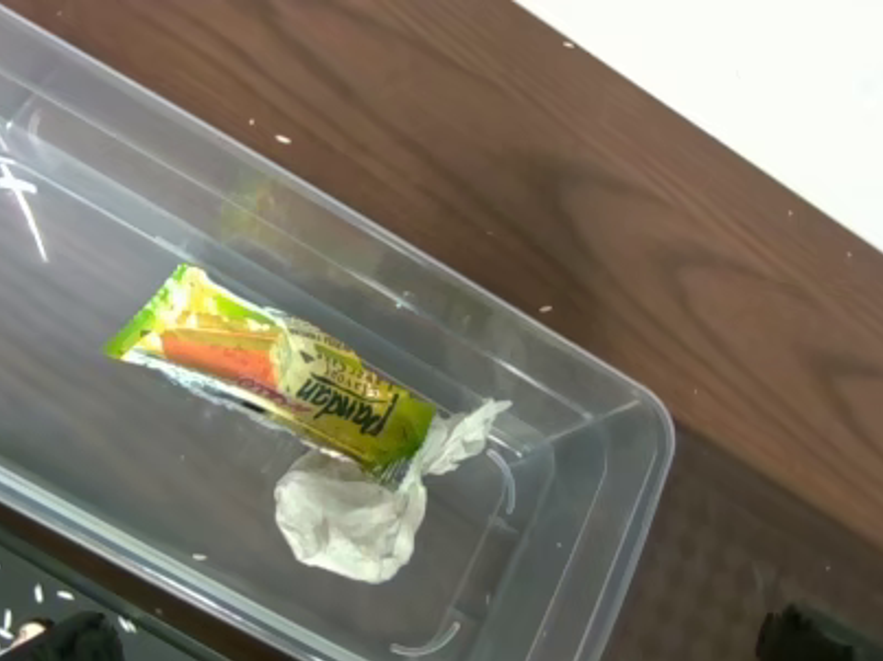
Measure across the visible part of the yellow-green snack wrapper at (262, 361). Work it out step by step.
Physical span ≈ 13.4 cm
Endpoints: (144, 306), (424, 437)
Span in pixels = √((424 - 144)² + (437 - 306)²) = 309 px
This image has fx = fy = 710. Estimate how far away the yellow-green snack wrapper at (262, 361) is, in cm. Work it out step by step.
Depth = focal length × physical span / span in pixels = 710 × 13.4 / 309 = 30.8 cm
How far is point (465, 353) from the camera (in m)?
0.29
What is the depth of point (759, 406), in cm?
39.5
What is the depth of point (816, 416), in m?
0.40
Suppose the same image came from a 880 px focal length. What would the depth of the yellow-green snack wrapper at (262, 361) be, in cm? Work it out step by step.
Depth = focal length × physical span / span in pixels = 880 × 13.4 / 309 = 38.2 cm
